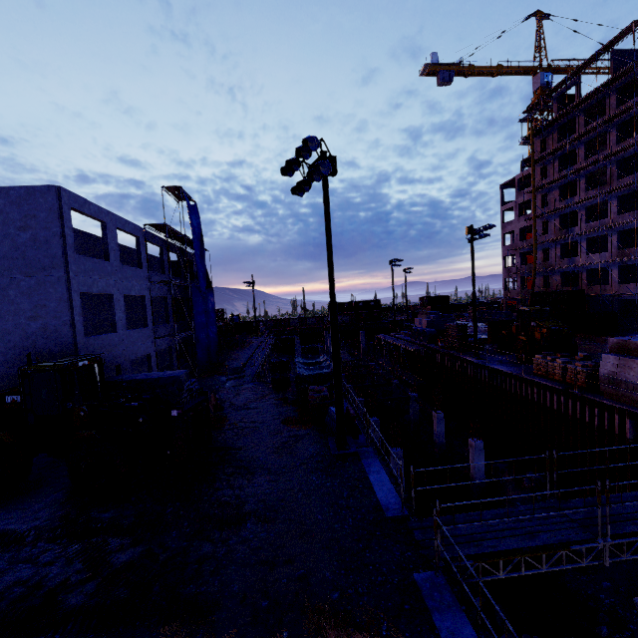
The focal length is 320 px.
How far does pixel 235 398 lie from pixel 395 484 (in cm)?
1291

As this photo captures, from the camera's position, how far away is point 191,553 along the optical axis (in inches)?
303

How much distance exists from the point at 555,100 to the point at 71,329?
61.7 meters

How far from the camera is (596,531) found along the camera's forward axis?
7.50 m

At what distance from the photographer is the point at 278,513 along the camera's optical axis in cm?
895

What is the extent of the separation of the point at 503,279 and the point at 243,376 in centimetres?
5253

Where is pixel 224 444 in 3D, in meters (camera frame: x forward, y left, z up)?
(13.77, 4.07, -5.40)

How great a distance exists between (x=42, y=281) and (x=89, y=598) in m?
13.2

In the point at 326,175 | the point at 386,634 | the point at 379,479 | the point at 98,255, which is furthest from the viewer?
the point at 98,255

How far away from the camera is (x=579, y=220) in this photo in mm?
42062

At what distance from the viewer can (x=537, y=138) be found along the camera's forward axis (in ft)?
157

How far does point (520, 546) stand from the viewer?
7.22 meters

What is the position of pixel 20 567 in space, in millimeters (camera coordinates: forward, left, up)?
(11773, 11019, -9180)

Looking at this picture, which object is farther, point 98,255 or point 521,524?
point 98,255

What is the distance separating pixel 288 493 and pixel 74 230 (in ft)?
72.7

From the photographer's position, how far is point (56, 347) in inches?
573

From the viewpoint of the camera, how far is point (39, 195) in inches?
558

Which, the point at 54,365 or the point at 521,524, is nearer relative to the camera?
the point at 521,524

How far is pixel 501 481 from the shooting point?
20.0 meters

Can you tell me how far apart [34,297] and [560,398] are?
27.4m

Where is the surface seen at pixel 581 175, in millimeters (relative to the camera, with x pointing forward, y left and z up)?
(41344, -34044, 18540)

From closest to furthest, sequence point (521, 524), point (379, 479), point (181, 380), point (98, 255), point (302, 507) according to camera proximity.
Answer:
1. point (521, 524)
2. point (302, 507)
3. point (379, 479)
4. point (181, 380)
5. point (98, 255)

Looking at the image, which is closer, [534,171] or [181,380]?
[181,380]
